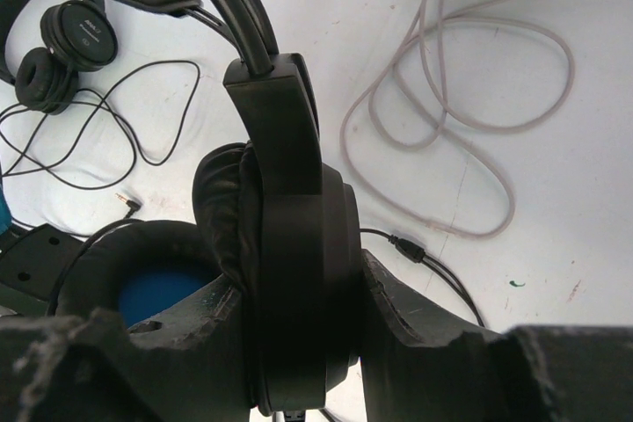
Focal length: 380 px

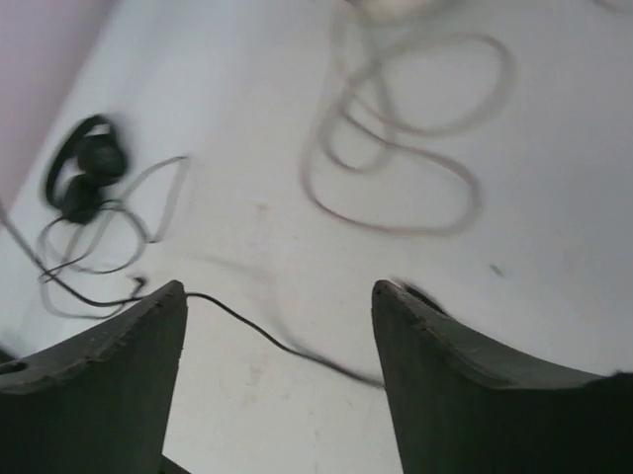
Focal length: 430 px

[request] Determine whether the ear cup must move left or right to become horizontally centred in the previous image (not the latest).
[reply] right
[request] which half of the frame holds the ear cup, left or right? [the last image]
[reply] left
